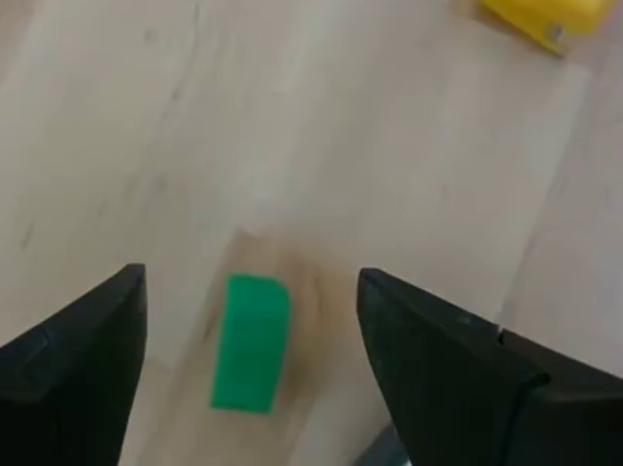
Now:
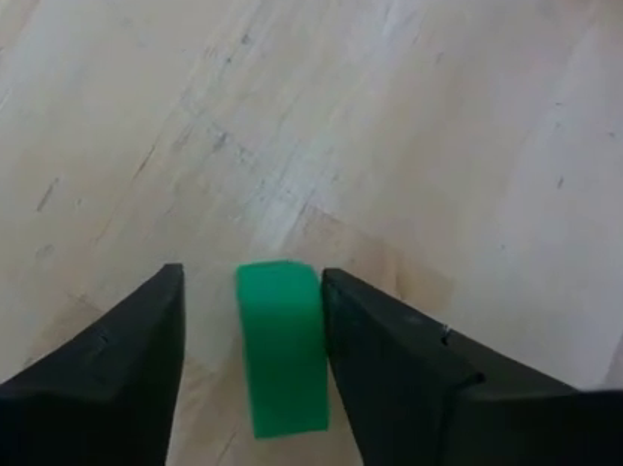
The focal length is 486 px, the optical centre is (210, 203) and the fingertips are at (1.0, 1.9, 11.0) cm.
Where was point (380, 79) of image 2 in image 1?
[293, 114]
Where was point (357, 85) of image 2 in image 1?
[274, 121]
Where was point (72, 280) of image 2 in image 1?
[58, 292]
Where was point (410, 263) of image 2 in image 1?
[325, 267]
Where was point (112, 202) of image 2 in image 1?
[83, 236]
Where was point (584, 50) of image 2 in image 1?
[462, 73]
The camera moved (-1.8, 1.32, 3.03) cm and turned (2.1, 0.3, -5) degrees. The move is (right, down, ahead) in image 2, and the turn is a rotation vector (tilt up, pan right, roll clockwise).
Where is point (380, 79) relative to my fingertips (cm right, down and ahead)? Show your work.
Match in image 1: (293, 114)
Lens distortion: small
Corrected for the turn = (293, 114) rotated by (-2.1, -0.3, 5) degrees = (297, 140)
Parallax in x = 297 - 380 = -83 px
Pixels from centre = 297 - 210 = 87 px
Depth = (focal length * move right - pixels from centre * move ahead) / parallax = (486 * (-1.8) - 87 * 3.03) / (-83) = (-874.8 - 263.61) / (-83) = -1138.41 / (-83) = 13.7 cm
Right of the camera = (x - centre x) * depth / focal length = (380 - 210) * 13.7 / 486 = 4.8 cm
Down from the camera = (y - centre y) * depth / focal length = (79 - 203) * 13.7 / 486 = -3.5 cm
Offset = (right, down, depth) - fingertips = (4.8, -3.5, 13.7) - (1.0, 1.9, 11.0) = (3.8, -5.4, 2.7) cm
If I closed now, would that point be between the fingertips? no
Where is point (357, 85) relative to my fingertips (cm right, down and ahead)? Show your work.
Match in image 1: (274, 121)
Lens distortion: small
Corrected for the turn = (274, 121) rotated by (-2.1, -0.3, 5) degrees = (277, 145)
Parallax in x = 277 - 357 = -80 px
Pixels from centre = 277 - 210 = 67 px
Depth = (focal length * move right - pixels from centre * move ahead) / parallax = (486 * (-1.8) - 67 * 3.03) / (-80) = (-874.8 - 203.01) / (-80) = -1077.81 / (-80) = 13.5 cm
Right of the camera = (x - centre x) * depth / focal length = (357 - 210) * 13.5 / 486 = 4.1 cm
Down from the camera = (y - centre y) * depth / focal length = (85 - 203) * 13.5 / 486 = -3.3 cm
Offset = (right, down, depth) - fingertips = (4.1, -3.3, 13.5) - (1.0, 1.9, 11.0) = (3.1, -5.2, 2.5) cm
If I closed now, would that point be between the fingertips? no
